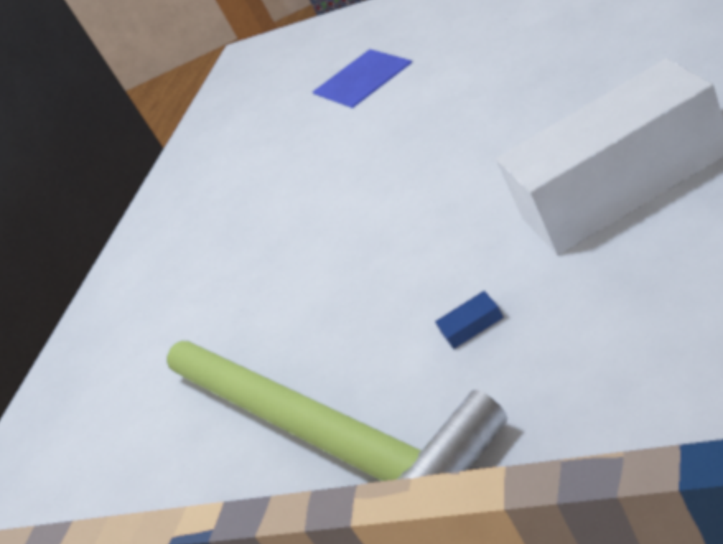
Operator: Depth check: which is nearer the camera, the block at column 470, row 318 or the tile at column 361, row 78?
Robot: the block
Operator: Report the depth value at the hammer at column 340, row 429. (Unit: centimetres)
Robot: 61.0 cm
Operator: Can you tell how far pixel column 391, row 375 is from the camera? (Unit: centimetres)
Robot: 66.5 cm
Operator: What's the straight distance from the block at column 470, row 318 over to the tile at column 361, row 78? (Unit: centimetres)
Robot: 42.1 cm
